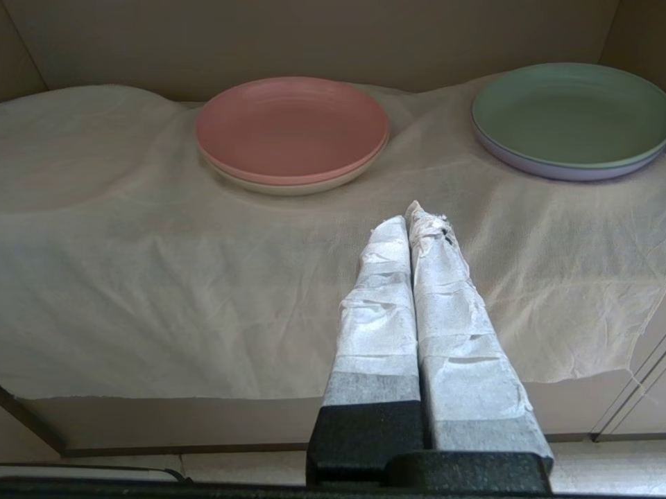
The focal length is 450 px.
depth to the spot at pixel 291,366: 48.2 cm
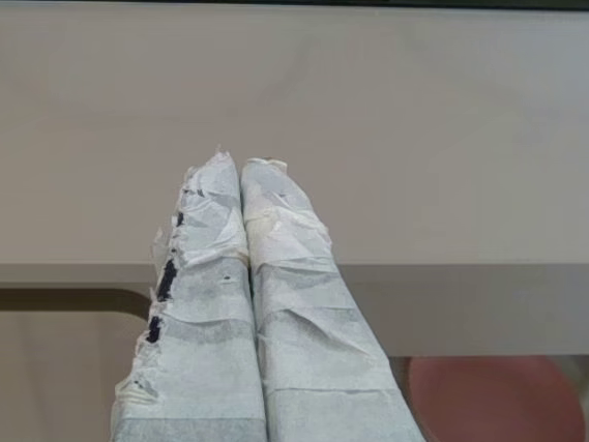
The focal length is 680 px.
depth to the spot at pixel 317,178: 39.4 cm
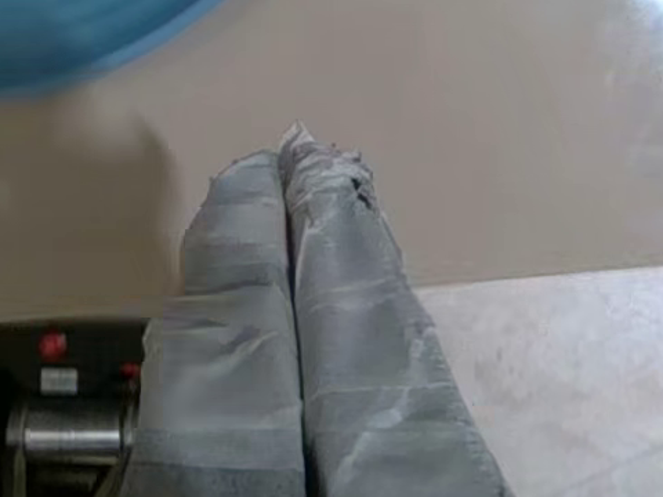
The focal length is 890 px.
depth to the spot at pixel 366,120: 21.7 cm
